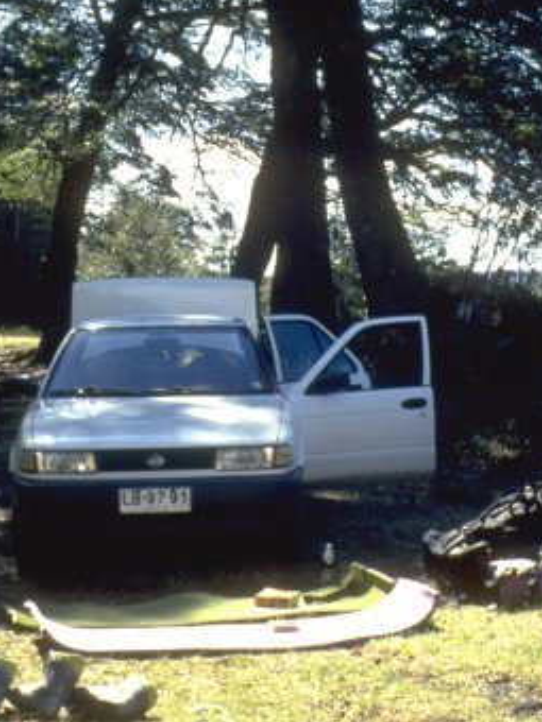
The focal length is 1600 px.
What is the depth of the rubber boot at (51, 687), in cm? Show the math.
Opposite edges: (21, 717), (82, 659)
True span ≈ 35.2 cm
Apparent span = √((82 − 21)² + (717 − 659)²) = 84 px
Depth = focal length × true span / apparent span = 1600 × 35.2 / 84 = 670.5 cm
